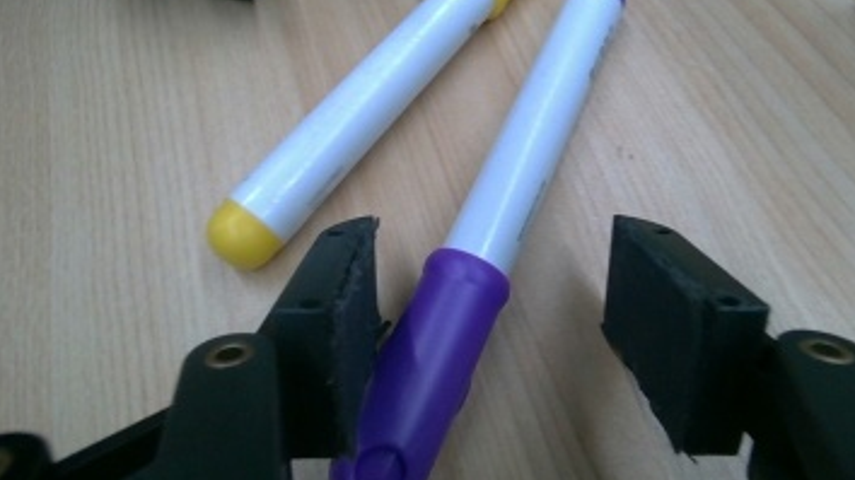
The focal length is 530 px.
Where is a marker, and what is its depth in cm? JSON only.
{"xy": [259, 218], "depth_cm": 10.3}
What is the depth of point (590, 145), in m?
0.126
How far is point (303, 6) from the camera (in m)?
0.147
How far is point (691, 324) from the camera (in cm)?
6.6
